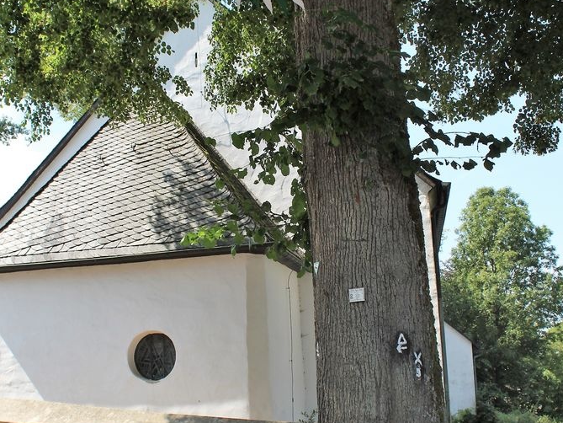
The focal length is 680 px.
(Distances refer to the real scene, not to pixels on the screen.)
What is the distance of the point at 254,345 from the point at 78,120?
7.87 m

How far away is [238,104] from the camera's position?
1204 cm

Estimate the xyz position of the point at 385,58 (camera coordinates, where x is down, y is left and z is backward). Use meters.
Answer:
(-1.19, -0.81, -5.39)

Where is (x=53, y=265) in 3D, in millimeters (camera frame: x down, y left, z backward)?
(907, 3810, -11309)

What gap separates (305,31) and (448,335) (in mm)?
21726

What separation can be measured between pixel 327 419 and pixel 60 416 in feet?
14.3

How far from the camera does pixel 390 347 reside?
193 inches

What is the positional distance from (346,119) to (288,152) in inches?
45.1

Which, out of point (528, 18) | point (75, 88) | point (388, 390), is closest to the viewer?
point (388, 390)

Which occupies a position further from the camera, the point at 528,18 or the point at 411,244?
the point at 528,18

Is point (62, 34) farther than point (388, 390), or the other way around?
point (62, 34)

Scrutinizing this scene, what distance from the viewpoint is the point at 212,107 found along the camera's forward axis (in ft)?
44.9

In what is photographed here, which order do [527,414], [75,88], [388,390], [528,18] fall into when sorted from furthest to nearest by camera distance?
1. [527,414]
2. [75,88]
3. [528,18]
4. [388,390]

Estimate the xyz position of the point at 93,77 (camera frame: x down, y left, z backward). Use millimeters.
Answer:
(-2133, 3001, -10864)

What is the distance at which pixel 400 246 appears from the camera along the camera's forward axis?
5.06 metres

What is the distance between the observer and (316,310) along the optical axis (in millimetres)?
5277

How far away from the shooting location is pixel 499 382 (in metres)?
42.8

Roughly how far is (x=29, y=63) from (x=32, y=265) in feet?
10.9

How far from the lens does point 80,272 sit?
1147cm

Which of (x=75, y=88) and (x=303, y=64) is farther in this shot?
(x=75, y=88)

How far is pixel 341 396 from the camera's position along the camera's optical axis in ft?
16.3

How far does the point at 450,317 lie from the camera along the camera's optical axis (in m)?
45.7

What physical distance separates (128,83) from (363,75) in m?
7.23
